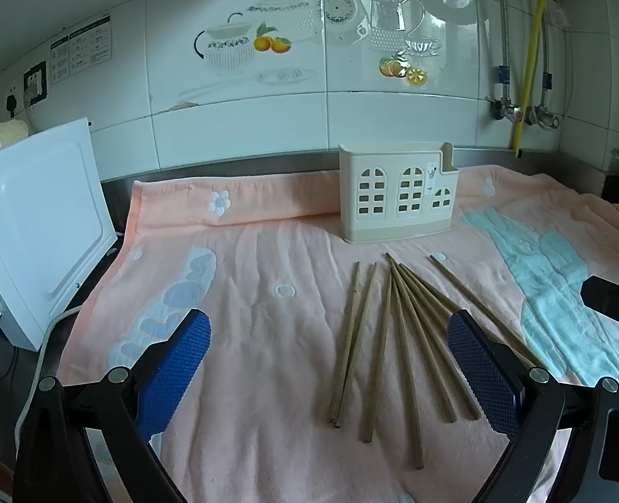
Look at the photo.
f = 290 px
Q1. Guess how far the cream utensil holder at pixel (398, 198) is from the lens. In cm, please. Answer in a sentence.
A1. Its depth is about 41.9 cm.

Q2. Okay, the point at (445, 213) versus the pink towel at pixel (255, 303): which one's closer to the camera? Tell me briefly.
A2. The pink towel at pixel (255, 303), I think.

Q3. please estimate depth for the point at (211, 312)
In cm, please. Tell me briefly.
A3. Roughly 33.3 cm from the viewpoint.

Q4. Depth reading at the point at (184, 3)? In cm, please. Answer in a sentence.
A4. It's 34.5 cm away.

